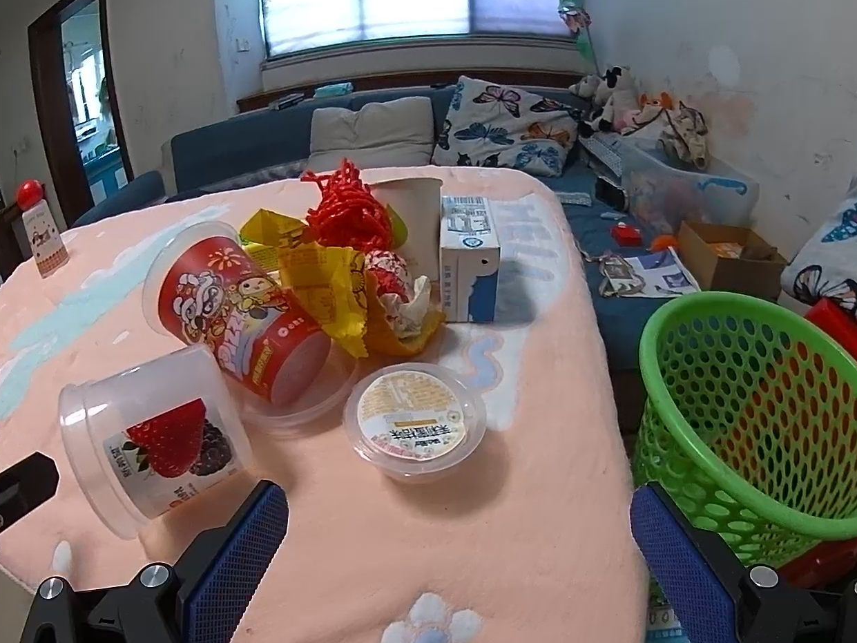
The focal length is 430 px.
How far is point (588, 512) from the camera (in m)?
0.20
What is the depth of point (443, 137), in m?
1.72
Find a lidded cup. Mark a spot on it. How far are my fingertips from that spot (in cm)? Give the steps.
Where the fingertips would meet: at (462, 482), depth: about 12.9 cm
Lidded cup: at (418, 417), depth: about 21.2 cm
Ahead = object depth - fingertip depth = 21.2 - 12.9 = 8.3 cm
Right of the fingertips: about -2.2 cm
Down from the fingertips: about -1.0 cm
Distance = sqrt(ahead^2 + right^2 + down^2) = sqrt(8.3^2 + (-2.2)^2 + (-1.0)^2) = 8.6 cm
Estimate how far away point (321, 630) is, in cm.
15.6
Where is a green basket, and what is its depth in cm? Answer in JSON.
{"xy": [766, 431], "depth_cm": 39.6}
